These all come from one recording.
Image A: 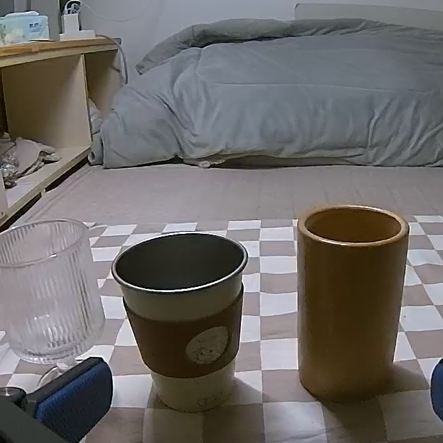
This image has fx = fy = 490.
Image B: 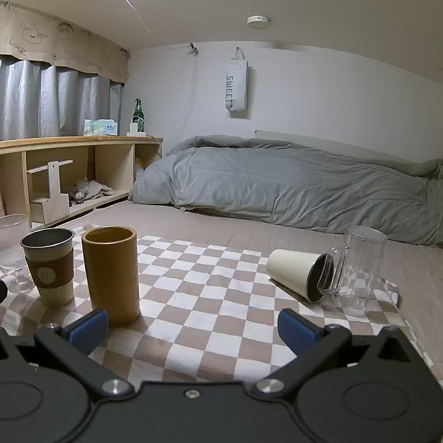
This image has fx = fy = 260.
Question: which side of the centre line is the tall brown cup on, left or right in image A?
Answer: Right.

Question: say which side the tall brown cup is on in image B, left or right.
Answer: Left.

